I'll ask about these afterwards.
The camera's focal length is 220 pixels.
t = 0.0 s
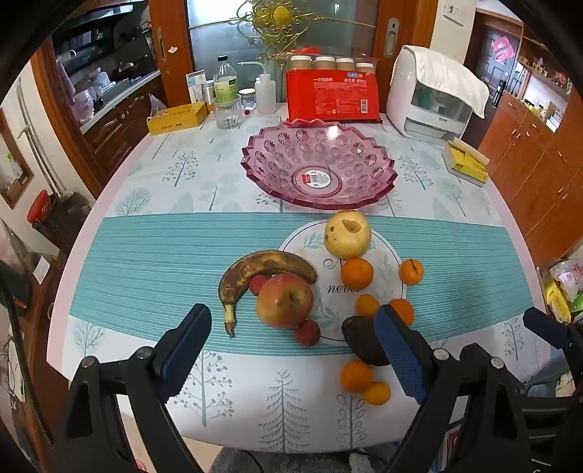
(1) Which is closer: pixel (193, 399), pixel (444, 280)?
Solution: Pixel (193, 399) is nearer the lens.
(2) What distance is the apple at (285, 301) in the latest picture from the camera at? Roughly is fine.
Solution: About 235 mm from the camera.
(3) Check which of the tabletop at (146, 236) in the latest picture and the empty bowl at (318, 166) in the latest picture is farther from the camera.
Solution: the empty bowl
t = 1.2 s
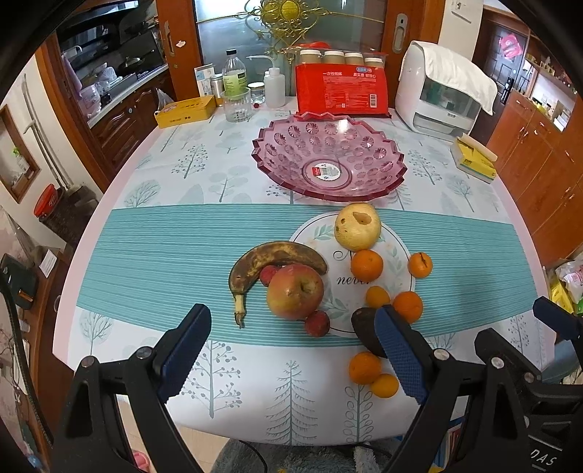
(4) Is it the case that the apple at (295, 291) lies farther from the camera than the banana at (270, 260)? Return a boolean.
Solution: False
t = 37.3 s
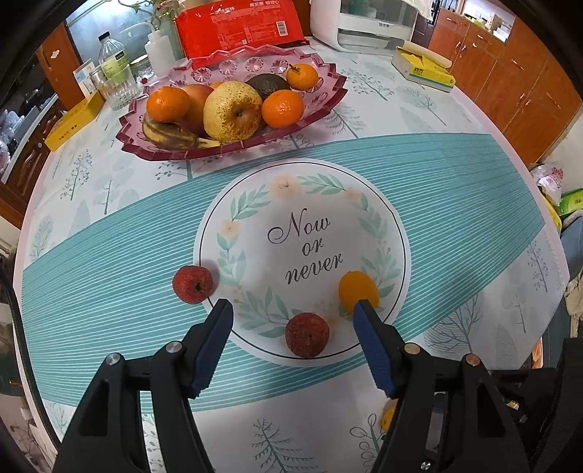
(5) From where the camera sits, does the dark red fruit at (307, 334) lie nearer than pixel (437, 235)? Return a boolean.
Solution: True
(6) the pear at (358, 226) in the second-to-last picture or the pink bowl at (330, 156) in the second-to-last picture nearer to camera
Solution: Going with the pear.
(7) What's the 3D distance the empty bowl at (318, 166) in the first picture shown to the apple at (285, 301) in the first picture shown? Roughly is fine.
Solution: Roughly 319 mm.
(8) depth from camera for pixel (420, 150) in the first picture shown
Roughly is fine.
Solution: It's 524 mm away.
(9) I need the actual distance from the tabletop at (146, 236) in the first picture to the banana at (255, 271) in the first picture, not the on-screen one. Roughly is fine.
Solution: My estimate is 228 mm.
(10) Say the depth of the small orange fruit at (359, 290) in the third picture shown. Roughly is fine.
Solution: 159 mm.
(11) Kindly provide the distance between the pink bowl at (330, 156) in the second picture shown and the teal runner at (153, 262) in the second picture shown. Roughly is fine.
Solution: It's about 398 mm.
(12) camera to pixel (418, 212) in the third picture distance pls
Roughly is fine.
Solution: Roughly 213 mm from the viewpoint.
